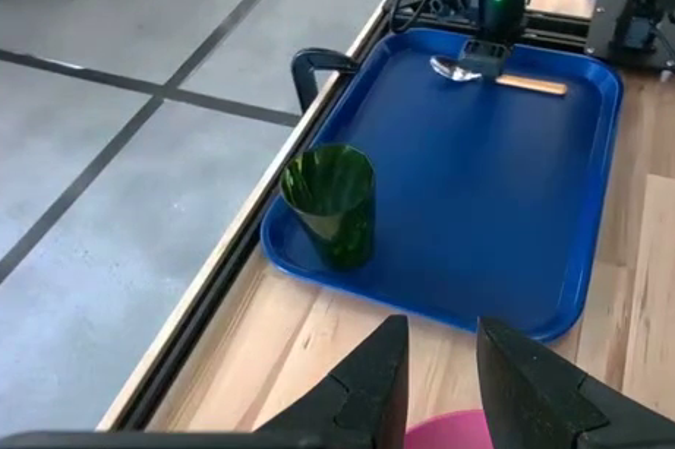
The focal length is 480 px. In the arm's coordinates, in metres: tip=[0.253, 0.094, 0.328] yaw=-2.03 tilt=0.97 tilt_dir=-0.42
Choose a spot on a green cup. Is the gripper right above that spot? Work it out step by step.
Green cup: at (328, 177)
Spot straight below the gripper: below the image
Offset right in the image ≈ -0.104 m
Offset up in the image ≈ 0.296 m
Image right, in the arm's axes = (cos(yaw), sin(yaw)) = (cos(-2.03), sin(-2.03)) = (-0.443, -0.896)
Image up, in the arm's axes = (-sin(yaw), cos(yaw)) = (0.896, -0.443)
Move = offset right · image right + offset up · image up = -0.104 · (-0.443, -0.896) + 0.296 · (0.896, -0.443) = (0.311, -0.038) m
Goal = tip + move = (0.253, 0.094) + (0.311, -0.038) = (0.564, 0.056) m
Length of the move = √(0.311² + (-0.038)²) = 0.313 m
Lined up (within 0.02 m)? 0.313 ≥ 0.02, so no
